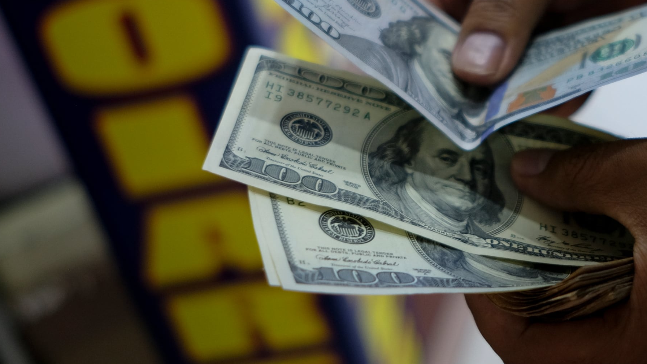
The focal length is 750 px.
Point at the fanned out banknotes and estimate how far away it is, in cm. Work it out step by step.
Pixel: (429, 142)
Edge pixels: (224, 117), (613, 138)
Size in the image = √((613 − 224)² + (138 − 117)²) = 390 px
Actual size ≈ 11.8 cm
Distance = focal length × actual size / size in the image = 750 × 11.8 / 390 = 22.7 cm
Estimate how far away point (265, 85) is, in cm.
23.4
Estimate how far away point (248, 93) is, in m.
0.231
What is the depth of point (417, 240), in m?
0.213
